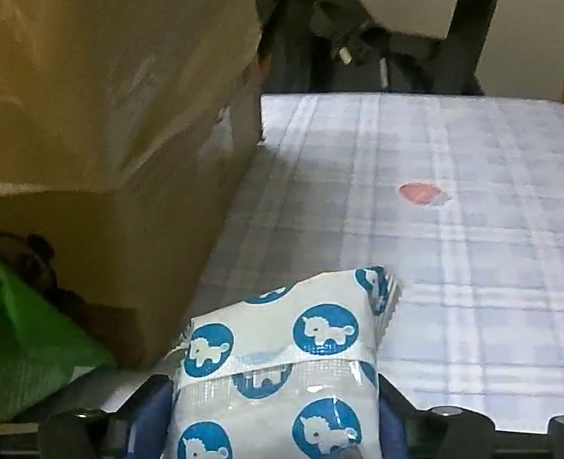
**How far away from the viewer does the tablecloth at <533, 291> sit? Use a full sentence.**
The tablecloth at <533, 291> appears at a camera distance of 25.4 centimeters.

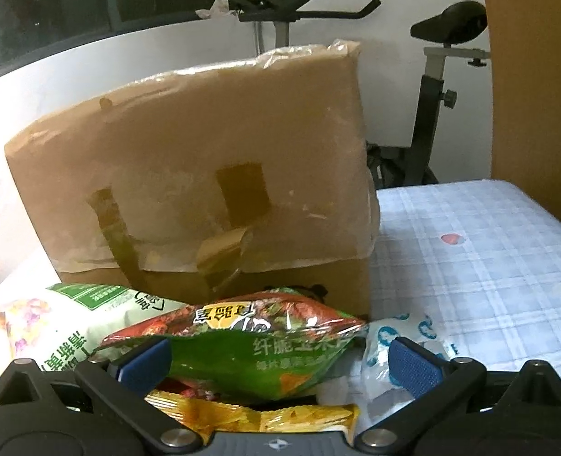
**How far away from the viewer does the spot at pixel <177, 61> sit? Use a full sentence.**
The spot at pixel <177, 61> appears at a camera distance of 124.9 centimeters.

